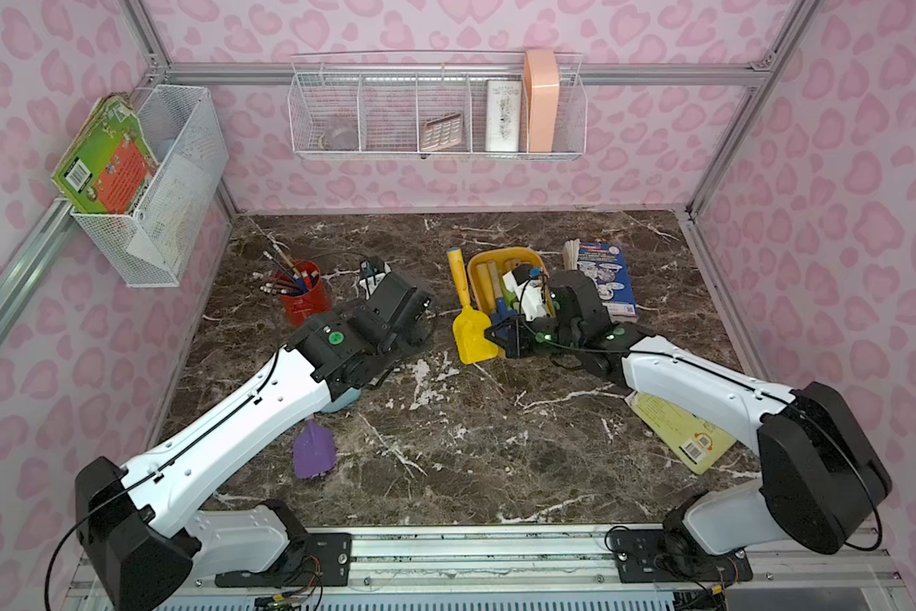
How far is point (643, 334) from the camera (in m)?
0.637
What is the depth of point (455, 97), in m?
1.038
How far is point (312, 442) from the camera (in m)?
0.868
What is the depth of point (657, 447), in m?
0.861
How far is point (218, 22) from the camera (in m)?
0.909
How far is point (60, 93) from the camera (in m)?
0.732
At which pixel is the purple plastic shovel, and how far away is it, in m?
(315, 447), 0.861 m
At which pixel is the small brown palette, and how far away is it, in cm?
(438, 132), 97.2 cm
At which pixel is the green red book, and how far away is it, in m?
(108, 165), 0.731 m
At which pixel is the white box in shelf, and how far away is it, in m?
(502, 107), 0.944 m
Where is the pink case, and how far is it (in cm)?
(541, 74), 82.8 cm
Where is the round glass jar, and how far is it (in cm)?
(343, 136), 94.5 cm
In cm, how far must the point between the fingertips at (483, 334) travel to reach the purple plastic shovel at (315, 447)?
36.0
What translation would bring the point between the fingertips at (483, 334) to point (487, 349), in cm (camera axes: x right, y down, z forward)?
0.6, 2.6, 0.2
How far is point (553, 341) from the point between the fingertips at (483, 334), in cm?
14.5
